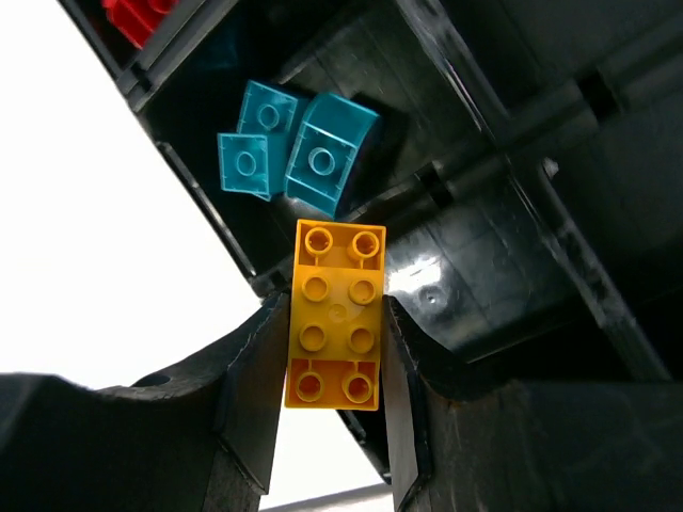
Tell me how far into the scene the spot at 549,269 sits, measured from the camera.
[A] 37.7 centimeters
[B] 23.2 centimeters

B

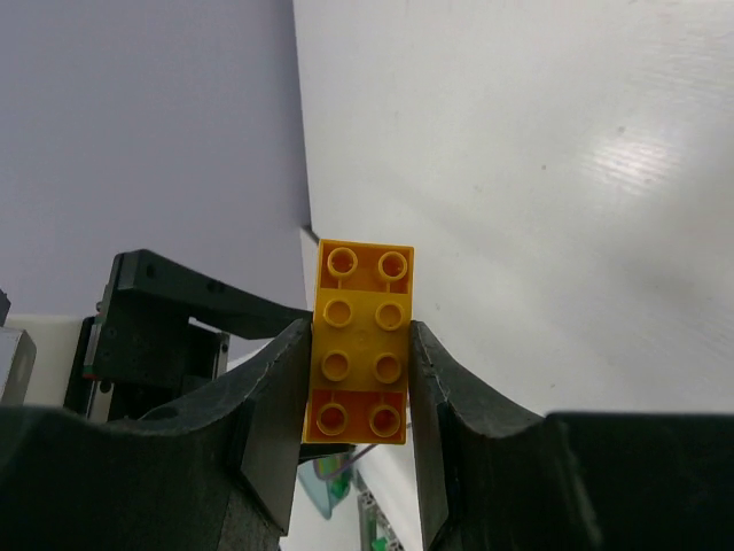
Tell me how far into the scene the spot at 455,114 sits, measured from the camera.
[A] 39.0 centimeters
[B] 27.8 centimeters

A

